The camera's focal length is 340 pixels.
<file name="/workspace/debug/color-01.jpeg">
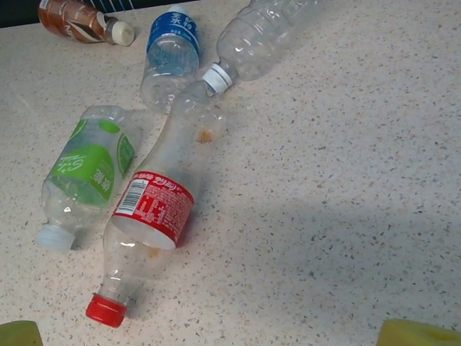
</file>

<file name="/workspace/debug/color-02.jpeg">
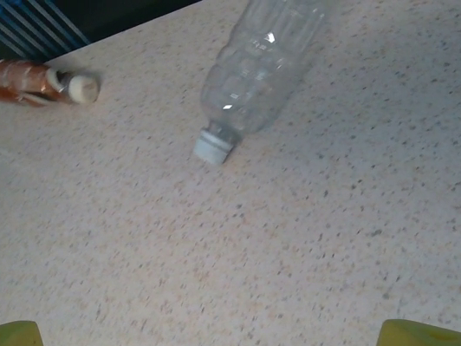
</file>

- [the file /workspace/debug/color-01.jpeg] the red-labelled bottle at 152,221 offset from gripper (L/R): 43 millimeters left
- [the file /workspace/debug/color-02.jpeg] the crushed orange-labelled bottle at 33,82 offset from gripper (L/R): 211 millimeters left
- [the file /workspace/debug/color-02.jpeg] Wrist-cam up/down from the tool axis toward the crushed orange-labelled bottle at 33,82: Up
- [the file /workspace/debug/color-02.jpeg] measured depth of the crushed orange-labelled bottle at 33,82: 411 millimeters
